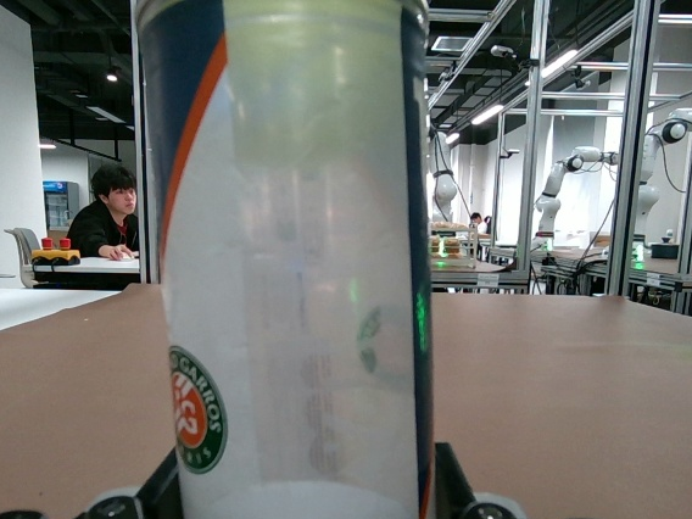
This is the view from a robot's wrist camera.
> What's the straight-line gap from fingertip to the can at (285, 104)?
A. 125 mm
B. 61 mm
A
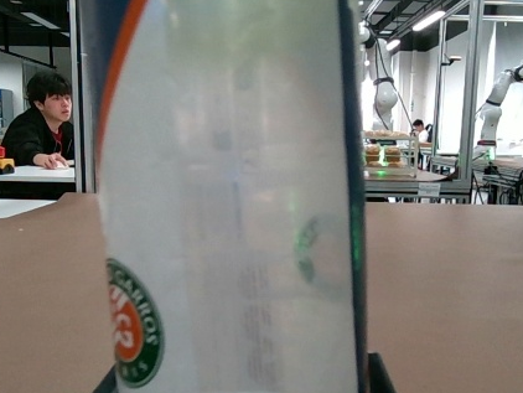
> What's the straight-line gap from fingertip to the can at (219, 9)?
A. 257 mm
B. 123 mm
B
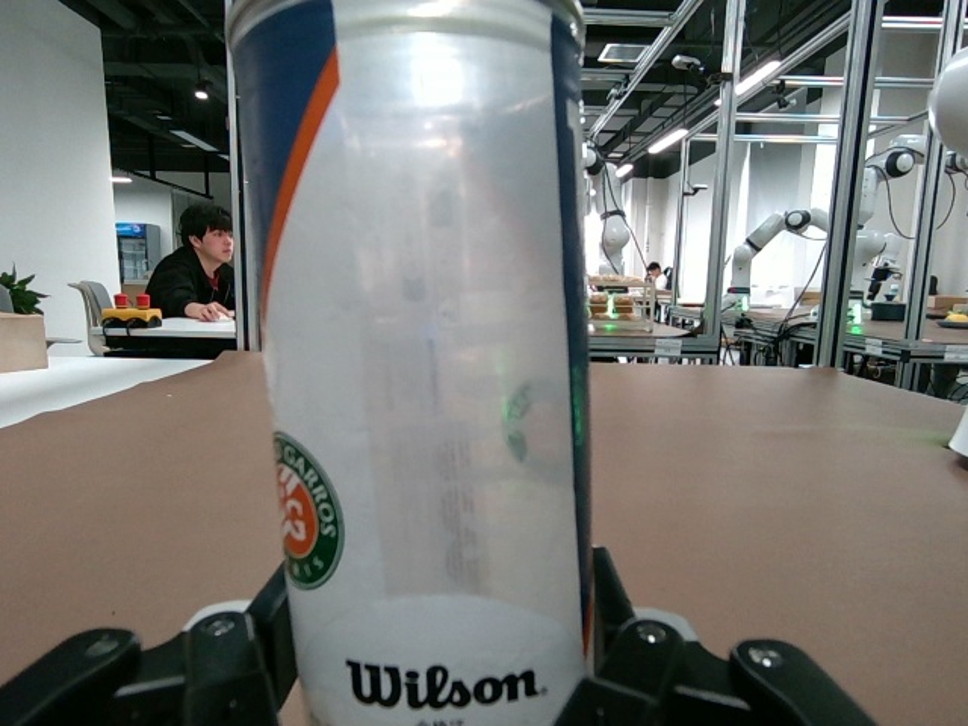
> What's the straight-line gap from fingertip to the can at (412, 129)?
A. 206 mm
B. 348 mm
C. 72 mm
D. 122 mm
D
